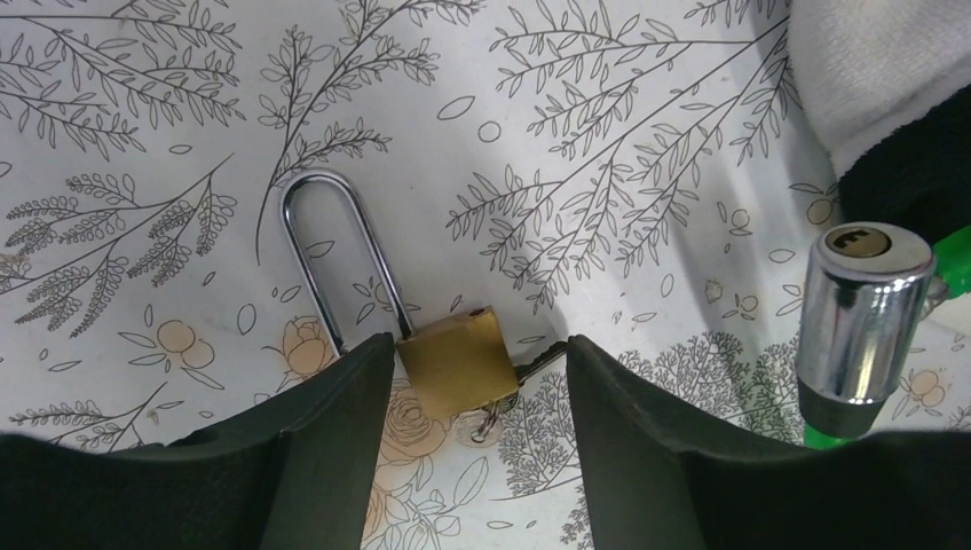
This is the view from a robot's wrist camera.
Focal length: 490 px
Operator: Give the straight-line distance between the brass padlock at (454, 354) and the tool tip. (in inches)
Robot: About 0.4 in
